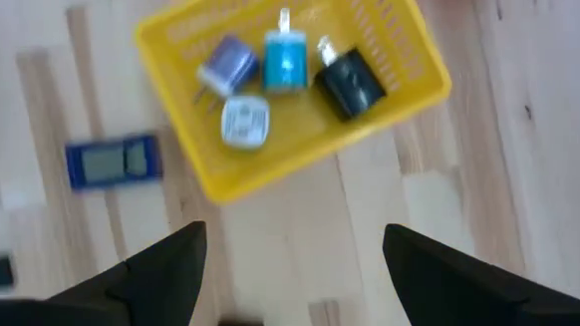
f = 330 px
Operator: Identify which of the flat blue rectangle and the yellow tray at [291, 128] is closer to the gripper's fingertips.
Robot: yellow tray
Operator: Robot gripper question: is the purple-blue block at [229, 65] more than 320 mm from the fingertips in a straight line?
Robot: No
